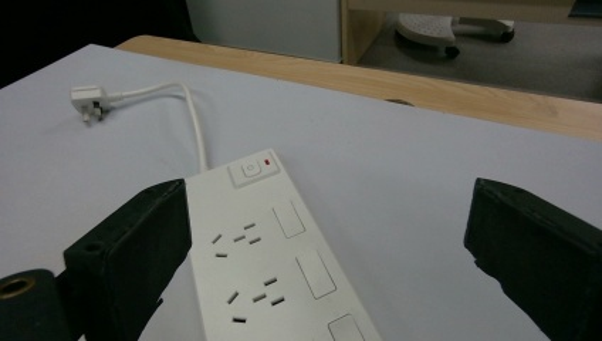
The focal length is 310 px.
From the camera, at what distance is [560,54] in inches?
58.04

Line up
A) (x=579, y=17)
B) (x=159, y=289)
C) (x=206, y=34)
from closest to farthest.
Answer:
1. (x=159, y=289)
2. (x=579, y=17)
3. (x=206, y=34)

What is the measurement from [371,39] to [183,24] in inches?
38.09

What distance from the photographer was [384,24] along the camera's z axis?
182.8 cm

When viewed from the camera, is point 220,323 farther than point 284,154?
No

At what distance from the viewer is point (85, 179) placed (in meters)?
0.300

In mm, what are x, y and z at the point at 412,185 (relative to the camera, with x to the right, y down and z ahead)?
(92, 11, 252)

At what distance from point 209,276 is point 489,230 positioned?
0.157m

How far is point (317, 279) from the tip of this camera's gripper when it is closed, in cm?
8.6

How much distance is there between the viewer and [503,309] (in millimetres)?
180

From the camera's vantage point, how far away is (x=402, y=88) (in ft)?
1.257

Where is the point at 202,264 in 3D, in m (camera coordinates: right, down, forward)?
(-0.062, 0.059, 0.195)

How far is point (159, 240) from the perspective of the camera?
77mm

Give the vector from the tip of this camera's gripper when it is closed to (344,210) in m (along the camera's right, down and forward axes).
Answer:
(0.026, 0.023, 0.129)

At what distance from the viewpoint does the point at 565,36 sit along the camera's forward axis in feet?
5.211

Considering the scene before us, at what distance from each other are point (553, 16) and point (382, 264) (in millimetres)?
1244

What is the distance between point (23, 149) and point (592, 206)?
1.781 feet

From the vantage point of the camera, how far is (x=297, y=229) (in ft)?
0.668

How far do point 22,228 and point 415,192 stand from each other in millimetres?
335

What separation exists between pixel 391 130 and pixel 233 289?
0.683 feet

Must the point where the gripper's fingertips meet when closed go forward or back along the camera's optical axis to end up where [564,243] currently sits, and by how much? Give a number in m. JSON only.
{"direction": "back", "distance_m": 0.048}

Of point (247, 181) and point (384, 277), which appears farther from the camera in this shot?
point (247, 181)

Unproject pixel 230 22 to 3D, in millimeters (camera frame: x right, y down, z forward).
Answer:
(-353, -764, 1570)

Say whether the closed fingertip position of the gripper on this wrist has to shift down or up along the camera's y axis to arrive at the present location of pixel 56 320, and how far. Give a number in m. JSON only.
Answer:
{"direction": "down", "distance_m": 0.016}

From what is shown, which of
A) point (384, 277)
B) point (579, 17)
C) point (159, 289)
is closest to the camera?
point (159, 289)

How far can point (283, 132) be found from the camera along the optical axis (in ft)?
1.039

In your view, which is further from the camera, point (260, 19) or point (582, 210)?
point (260, 19)
